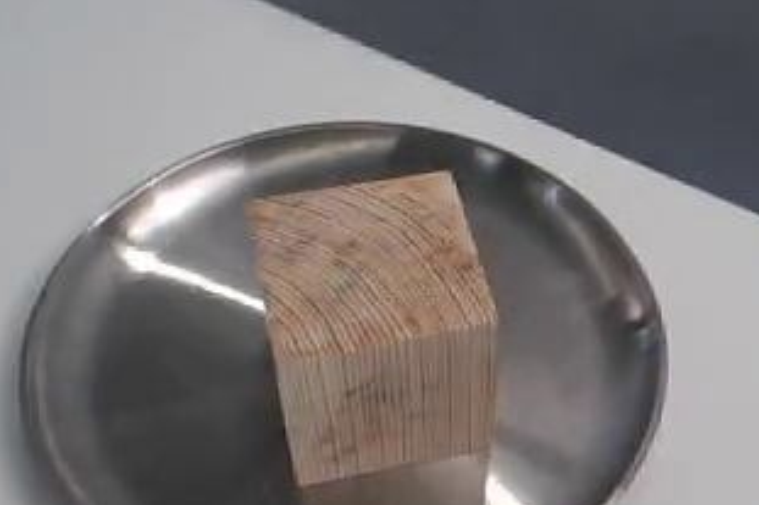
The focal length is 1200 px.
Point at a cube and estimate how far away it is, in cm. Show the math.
Pixel: (374, 284)
Endpoints: (357, 184), (408, 465)
Size in pixels = sqrt((408 - 357)^2 + (465 - 184)^2) = 286 px
True size ≈ 11.1 cm
Distance = focal length * true size / size in pixels = 1200 * 11.1 / 286 = 46.6 cm
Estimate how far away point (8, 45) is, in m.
0.616
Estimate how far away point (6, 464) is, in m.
0.474
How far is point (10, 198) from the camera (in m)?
0.556
